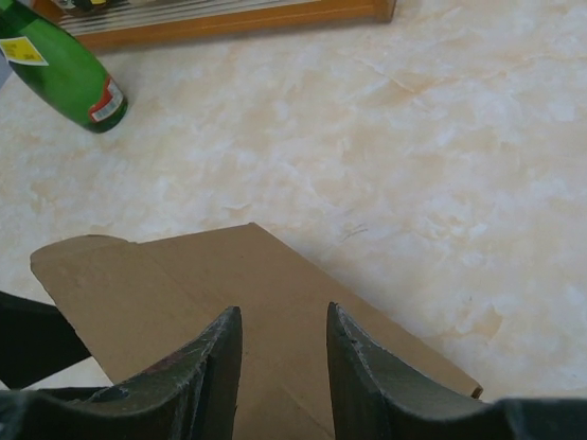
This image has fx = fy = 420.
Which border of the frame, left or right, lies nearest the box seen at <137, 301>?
left

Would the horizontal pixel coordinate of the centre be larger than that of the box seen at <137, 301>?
yes

